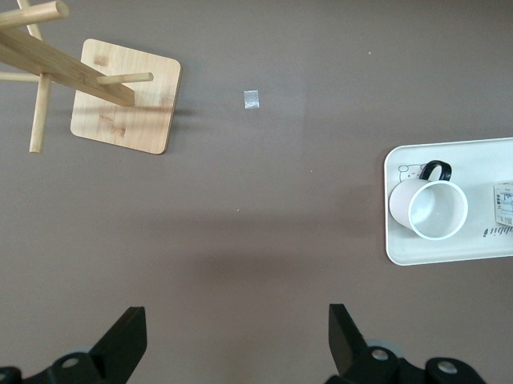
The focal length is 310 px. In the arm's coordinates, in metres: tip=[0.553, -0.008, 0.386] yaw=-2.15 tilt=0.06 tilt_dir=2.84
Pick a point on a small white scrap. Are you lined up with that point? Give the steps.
Small white scrap: pixel (252, 103)
Going straight down, the gripper lands at: (249, 197)
Offset right in the picture: about 0.008 m
Offset up in the picture: about 0.163 m
Picture right, in the arm's axes = (cos(yaw), sin(yaw)) = (cos(-2.15), sin(-2.15)) = (-0.547, -0.837)
Picture up, in the arm's axes = (-sin(yaw), cos(yaw)) = (0.837, -0.547)
Move = offset right * picture right + offset up * picture up = 0.008 * (-0.547, -0.837) + 0.163 * (0.837, -0.547) = (0.132, -0.096) m
Goal = tip + move = (0.553, -0.008) + (0.132, -0.096) = (0.685, -0.104) m
Length of the move = sqrt(0.132^2 + (-0.096)^2) = 0.163 m
Lined up (within 0.02 m)? 0.163 >= 0.02, so no
